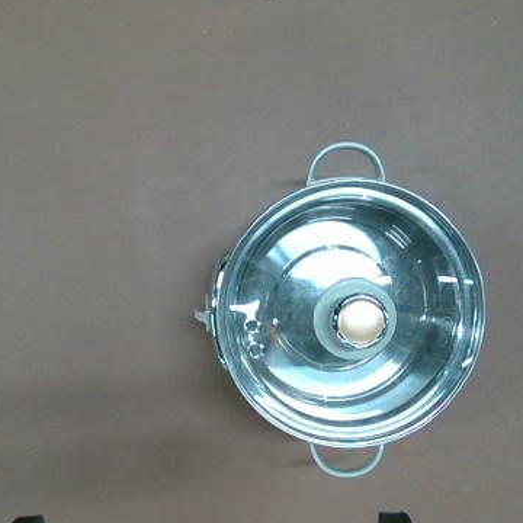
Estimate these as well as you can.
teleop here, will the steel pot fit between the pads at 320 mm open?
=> Yes.
